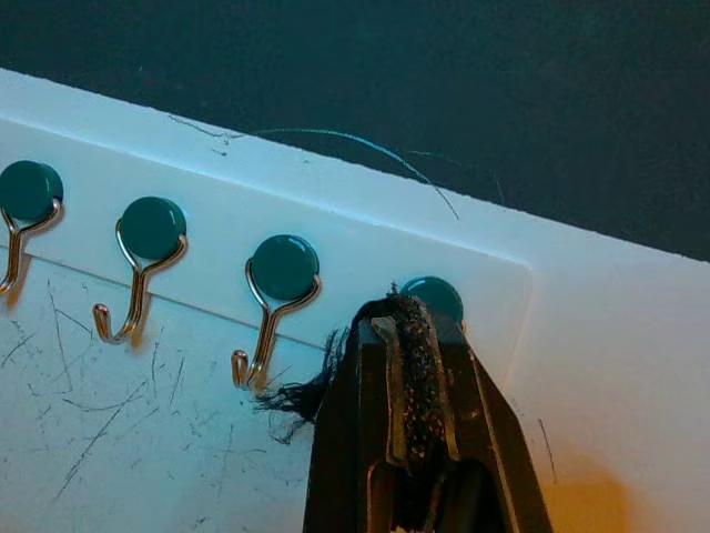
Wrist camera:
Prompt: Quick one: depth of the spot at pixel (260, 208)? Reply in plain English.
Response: I'd say 13cm.

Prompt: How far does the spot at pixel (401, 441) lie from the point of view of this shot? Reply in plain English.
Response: Looks like 7cm.

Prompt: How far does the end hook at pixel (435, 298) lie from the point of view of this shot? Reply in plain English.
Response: Approximately 12cm.

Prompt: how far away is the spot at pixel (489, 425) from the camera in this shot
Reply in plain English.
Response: Around 7cm.

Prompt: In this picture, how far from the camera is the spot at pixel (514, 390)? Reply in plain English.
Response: I'd estimate 12cm.

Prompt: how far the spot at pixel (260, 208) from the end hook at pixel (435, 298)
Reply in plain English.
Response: About 6cm, straight-line.

